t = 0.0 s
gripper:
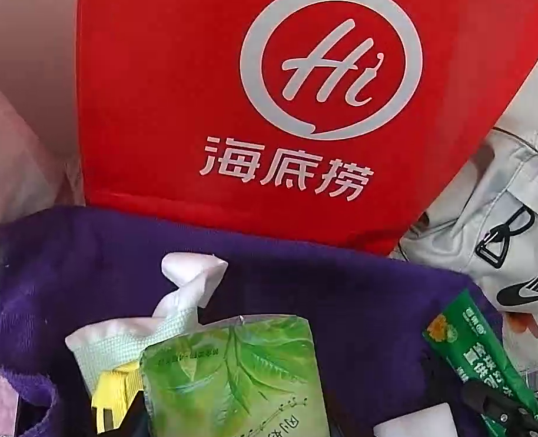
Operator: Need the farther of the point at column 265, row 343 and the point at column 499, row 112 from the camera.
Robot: point at column 499, row 112
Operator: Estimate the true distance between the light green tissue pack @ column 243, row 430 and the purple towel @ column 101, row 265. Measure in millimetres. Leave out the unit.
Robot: 144
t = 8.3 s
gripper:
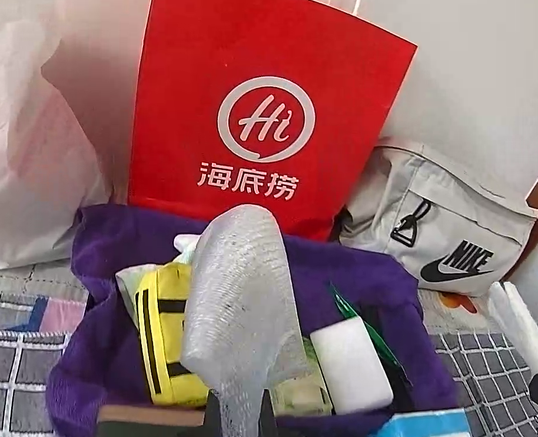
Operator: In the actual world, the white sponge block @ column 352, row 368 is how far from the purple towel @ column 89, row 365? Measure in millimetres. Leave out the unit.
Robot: 206
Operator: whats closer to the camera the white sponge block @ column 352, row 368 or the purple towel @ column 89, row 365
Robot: purple towel
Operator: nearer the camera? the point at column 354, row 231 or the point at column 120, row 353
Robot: point at column 120, row 353
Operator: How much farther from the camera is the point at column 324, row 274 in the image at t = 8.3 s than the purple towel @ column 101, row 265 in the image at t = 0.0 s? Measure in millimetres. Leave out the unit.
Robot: 217
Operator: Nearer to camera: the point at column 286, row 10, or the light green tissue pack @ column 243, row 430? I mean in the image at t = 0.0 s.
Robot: light green tissue pack @ column 243, row 430
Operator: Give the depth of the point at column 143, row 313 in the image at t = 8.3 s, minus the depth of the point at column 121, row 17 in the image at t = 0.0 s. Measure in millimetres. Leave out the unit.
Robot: 121
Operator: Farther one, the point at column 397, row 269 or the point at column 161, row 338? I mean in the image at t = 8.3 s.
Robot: point at column 397, row 269
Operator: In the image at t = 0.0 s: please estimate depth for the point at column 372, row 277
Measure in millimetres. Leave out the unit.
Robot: 260
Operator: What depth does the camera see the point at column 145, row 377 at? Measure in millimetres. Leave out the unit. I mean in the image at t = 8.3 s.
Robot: 241
